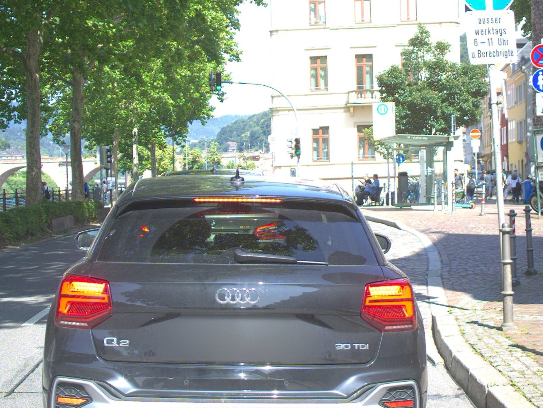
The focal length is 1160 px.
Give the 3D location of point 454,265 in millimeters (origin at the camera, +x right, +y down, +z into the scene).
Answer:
(2717, 911, 17351)

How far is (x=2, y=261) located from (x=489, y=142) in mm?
48501

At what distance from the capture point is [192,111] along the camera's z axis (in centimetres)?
7916

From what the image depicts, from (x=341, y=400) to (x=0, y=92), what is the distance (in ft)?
149

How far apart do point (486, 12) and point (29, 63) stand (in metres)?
37.3

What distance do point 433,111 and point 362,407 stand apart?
3897cm

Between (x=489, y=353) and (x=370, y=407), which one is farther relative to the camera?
(x=489, y=353)

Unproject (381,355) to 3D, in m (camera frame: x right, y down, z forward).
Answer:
(0.48, 0.65, 5.04)

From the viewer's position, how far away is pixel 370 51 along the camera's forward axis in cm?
6857

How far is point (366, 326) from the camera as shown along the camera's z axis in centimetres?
494

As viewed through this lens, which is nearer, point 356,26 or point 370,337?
point 370,337

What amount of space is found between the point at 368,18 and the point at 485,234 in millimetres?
46522

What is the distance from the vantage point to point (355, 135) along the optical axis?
68802mm

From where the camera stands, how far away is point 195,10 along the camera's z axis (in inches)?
1402

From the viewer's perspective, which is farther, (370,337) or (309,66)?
(309,66)

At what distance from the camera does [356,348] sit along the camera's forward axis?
16.3 feet

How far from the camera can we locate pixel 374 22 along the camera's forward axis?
225 feet

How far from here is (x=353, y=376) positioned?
16.1ft

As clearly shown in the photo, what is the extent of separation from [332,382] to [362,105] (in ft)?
209

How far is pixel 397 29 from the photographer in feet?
224

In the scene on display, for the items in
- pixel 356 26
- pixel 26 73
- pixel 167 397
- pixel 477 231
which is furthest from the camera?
pixel 356 26

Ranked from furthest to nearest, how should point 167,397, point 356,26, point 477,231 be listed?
point 356,26 → point 477,231 → point 167,397

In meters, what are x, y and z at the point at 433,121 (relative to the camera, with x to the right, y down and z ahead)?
(6.01, -3.03, 43.30)
